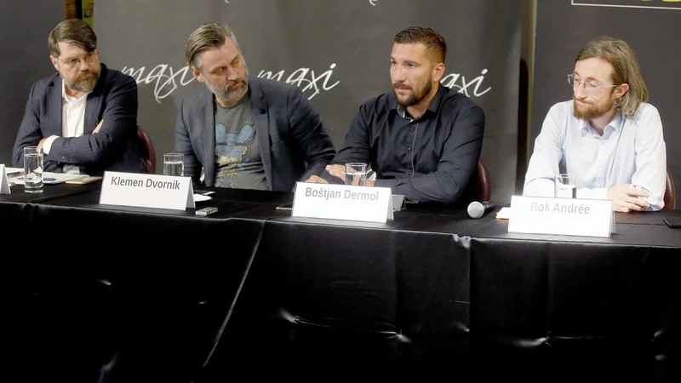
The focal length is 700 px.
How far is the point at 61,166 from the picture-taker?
3.41 m

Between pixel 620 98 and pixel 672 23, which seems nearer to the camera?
pixel 620 98

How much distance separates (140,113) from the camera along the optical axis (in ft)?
14.0

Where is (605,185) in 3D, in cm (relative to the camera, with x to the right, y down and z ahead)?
(106, -3, 279)

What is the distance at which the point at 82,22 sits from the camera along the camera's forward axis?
351 centimetres

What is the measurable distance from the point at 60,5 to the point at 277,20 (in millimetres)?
1658

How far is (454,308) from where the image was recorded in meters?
1.89

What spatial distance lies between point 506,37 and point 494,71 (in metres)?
0.18

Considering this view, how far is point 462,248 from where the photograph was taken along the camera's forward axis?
6.18 feet

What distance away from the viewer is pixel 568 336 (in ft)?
6.00

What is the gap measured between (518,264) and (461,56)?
6.89ft

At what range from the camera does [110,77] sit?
11.7 feet

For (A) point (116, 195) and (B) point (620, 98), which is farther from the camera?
(B) point (620, 98)

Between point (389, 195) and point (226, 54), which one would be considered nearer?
point (389, 195)

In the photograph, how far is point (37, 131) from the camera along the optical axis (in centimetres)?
356

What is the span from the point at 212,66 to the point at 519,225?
1779 millimetres

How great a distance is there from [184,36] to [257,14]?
48 cm

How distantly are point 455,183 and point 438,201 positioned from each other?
135 millimetres

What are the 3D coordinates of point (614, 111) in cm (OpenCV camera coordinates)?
(109, -32, 277)

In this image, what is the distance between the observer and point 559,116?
9.48 feet

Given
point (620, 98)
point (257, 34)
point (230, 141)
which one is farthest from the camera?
point (257, 34)

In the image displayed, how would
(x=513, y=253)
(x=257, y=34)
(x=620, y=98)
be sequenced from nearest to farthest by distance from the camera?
(x=513, y=253) → (x=620, y=98) → (x=257, y=34)

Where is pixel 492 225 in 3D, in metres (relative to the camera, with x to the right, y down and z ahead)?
(0.45, 0.10, 2.05)
